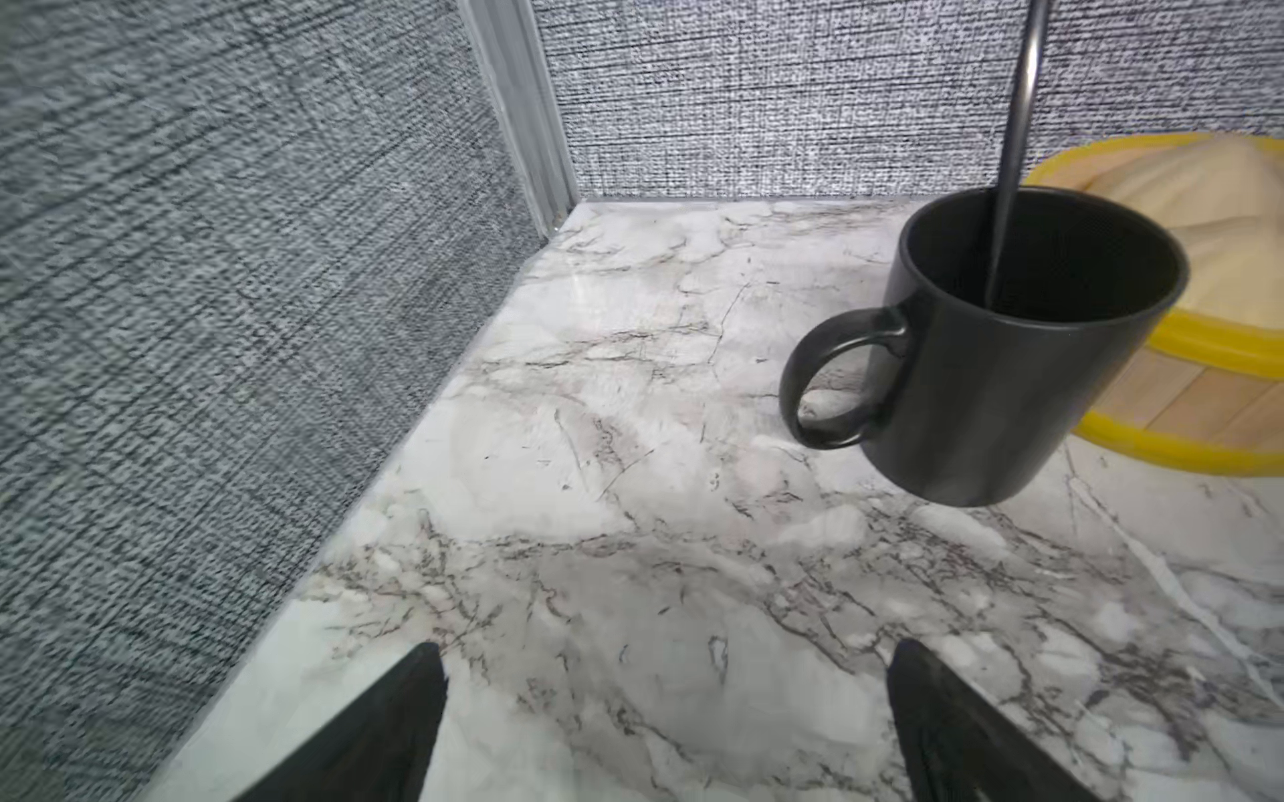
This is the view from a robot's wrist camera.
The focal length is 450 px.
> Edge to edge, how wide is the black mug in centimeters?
approximately 8.0 cm
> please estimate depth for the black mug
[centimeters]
approximately 14.8 cm
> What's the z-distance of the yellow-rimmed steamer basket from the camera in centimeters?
approximately 17.6 cm
